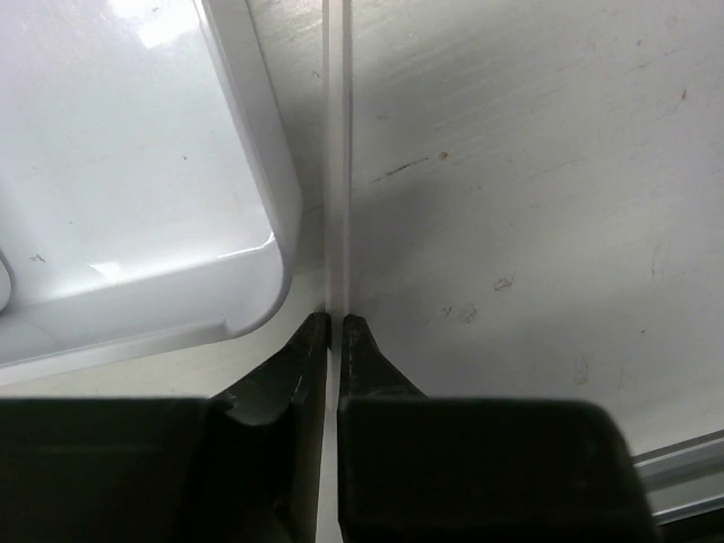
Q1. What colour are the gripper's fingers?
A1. Black

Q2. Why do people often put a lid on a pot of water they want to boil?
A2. To trap heat so it boils faster

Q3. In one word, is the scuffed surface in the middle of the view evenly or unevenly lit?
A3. Unevenly

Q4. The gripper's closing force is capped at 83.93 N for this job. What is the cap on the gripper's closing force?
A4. The closing force is capped at 83.93 N.

Q5. Let me know the depth of the thin pale chopstick at 337,160. Answer in cm.
A5. 12.5 cm.

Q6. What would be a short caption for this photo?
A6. Gripper holding a thin pale stick

